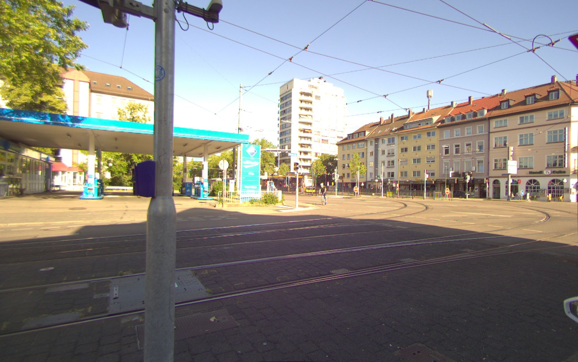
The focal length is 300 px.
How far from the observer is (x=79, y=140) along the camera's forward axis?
26.3m

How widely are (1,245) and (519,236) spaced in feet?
41.1

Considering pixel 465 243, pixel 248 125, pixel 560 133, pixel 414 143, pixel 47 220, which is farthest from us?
pixel 414 143

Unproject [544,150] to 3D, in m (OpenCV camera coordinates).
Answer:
(40.55, -5.05, 47.54)

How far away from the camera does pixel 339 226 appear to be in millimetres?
9622

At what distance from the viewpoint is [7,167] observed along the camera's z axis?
75.6 ft

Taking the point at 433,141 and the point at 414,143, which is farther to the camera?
the point at 414,143

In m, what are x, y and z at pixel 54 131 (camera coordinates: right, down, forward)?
(-17.22, -3.61, 21.58)

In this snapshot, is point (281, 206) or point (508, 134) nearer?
point (281, 206)

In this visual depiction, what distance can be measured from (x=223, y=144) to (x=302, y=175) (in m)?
27.0

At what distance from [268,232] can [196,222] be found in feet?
11.2

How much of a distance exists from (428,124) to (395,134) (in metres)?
9.33

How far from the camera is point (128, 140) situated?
2547 centimetres

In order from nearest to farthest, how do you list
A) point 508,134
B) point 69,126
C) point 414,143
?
point 69,126
point 508,134
point 414,143

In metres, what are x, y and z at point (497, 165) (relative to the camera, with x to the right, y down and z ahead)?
(37.22, -3.06, 53.58)

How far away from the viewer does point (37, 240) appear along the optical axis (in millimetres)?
6806

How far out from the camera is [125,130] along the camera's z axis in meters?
20.1

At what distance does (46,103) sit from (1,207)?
47.9m

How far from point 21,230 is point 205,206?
29.4 ft

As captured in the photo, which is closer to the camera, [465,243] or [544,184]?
[465,243]

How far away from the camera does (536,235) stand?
842 cm

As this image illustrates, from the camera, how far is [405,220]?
37.6 feet

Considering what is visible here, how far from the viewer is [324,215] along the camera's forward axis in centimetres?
1303
